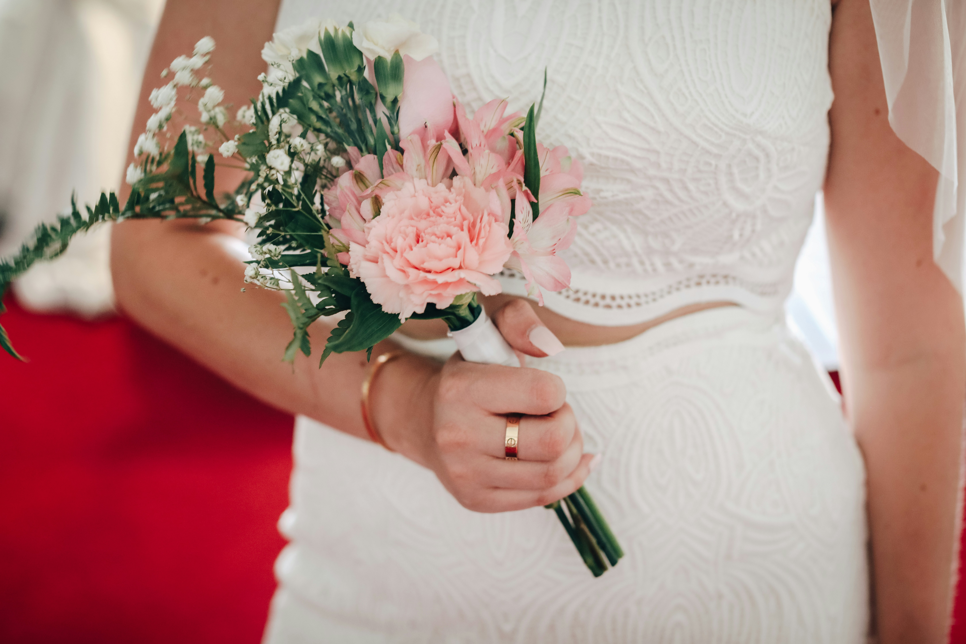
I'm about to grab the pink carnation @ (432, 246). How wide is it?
61 mm or so.

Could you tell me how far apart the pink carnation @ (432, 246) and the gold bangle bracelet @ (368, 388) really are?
Around 170 mm.

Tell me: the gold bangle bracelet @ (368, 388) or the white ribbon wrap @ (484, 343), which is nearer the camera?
Pretty sure it's the white ribbon wrap.

